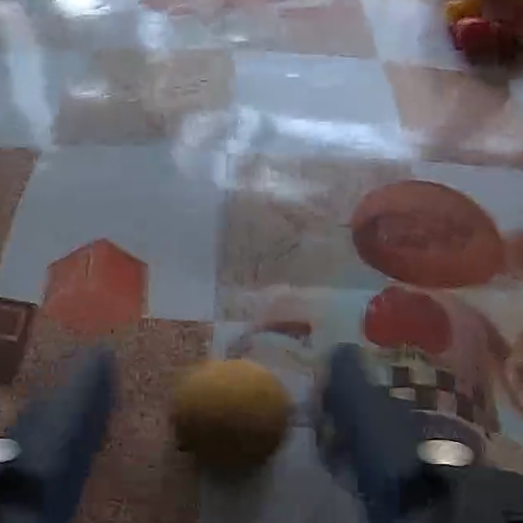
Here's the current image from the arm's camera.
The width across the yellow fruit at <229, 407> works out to 1.0 in.
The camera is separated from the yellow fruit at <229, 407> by 4.0 in.
